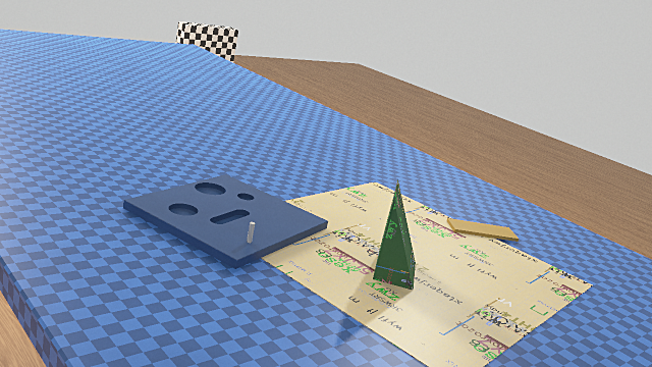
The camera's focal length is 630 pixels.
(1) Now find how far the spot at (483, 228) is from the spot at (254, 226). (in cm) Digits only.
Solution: 32.6
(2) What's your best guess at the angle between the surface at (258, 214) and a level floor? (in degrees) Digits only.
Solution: 0
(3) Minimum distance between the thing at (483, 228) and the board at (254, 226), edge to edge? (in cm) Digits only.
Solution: 17.1
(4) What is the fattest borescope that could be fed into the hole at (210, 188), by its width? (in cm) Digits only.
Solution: 3.5
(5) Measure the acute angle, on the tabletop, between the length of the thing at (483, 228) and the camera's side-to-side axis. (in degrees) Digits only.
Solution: 6
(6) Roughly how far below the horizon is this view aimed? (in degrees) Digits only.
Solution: 19
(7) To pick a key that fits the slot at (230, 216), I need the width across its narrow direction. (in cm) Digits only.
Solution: 1.6
